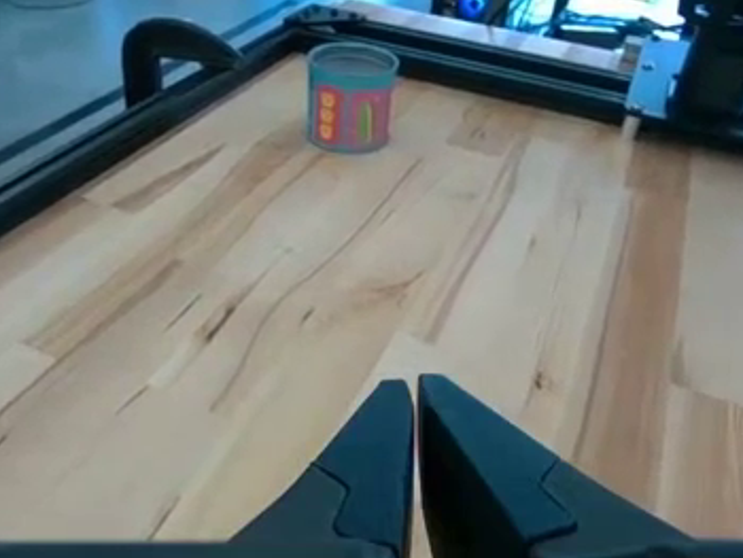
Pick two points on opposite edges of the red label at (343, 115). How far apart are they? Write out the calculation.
Real span ≈ 5.4 cm
Opposite edges: (313, 115), (389, 115)
Span in the image = 389 − 313 = 76 px
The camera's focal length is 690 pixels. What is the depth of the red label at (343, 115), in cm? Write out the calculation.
Distance from the camera = focal length × real span / span in the image = 690 × 5.4 / 76 = 49.0 cm
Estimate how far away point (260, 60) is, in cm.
59.9
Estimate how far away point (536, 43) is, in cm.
68.4
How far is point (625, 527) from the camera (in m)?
0.061
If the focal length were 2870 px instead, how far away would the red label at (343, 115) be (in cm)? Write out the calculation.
Distance from the camera = focal length × real span / span in the image = 2870 × 5.4 / 76 = 203.9 cm
